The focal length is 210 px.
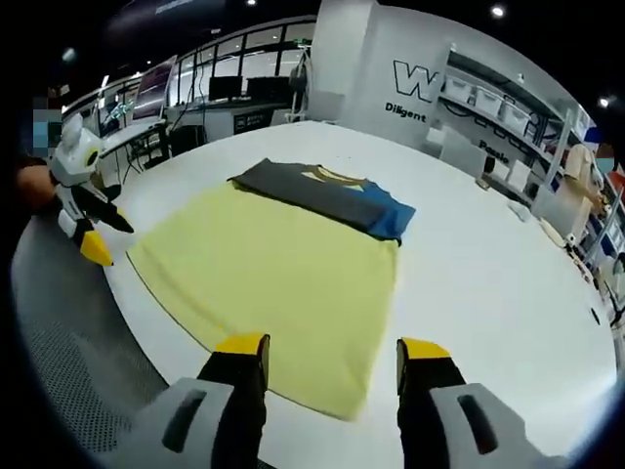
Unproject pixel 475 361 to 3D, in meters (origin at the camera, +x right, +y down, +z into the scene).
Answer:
(0.180, 0.138, 0.168)

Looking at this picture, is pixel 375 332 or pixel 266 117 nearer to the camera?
pixel 375 332

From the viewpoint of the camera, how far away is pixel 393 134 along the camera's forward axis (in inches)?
89.31

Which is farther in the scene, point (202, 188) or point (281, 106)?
point (281, 106)

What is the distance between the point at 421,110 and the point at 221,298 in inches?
108.47

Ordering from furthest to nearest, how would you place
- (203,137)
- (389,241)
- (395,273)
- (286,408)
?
(203,137) → (389,241) → (395,273) → (286,408)

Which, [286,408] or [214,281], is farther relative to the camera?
[214,281]

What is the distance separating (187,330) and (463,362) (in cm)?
30.2

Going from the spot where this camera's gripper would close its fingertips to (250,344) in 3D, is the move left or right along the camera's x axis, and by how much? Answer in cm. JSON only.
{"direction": "left", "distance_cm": 4.7}

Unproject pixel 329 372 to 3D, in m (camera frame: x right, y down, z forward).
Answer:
(0.005, 0.114, 0.159)

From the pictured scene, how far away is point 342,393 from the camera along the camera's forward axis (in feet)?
0.476

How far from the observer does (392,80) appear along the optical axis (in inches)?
72.56

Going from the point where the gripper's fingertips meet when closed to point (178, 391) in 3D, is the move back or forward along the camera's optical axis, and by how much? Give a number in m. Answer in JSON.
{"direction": "back", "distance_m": 0.080}

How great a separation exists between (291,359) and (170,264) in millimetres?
194

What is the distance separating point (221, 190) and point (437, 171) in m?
0.754

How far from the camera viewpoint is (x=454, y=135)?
1367 mm

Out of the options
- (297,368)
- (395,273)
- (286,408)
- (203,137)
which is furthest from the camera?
(203,137)

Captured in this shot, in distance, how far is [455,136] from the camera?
1.366 m

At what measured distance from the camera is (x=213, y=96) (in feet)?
6.195

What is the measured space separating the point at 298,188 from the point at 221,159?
11.06 inches

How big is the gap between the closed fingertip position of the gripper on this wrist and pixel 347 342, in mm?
68

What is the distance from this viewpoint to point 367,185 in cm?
43.4

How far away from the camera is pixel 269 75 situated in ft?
8.980

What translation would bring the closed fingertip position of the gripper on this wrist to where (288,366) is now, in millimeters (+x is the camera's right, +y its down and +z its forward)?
(-43, 52, 31)

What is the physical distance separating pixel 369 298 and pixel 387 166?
49.6 centimetres

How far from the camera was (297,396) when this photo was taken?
5.48 inches

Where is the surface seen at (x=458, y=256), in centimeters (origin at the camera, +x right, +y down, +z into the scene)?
(23.6, 2.0, 30.8)
